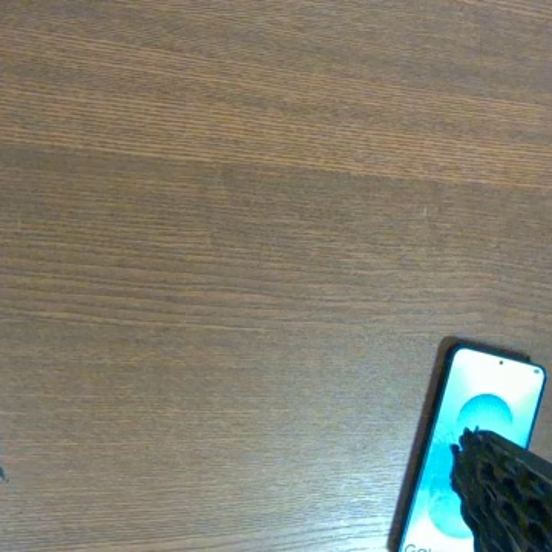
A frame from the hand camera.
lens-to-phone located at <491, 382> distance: 34cm
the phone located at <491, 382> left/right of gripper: right
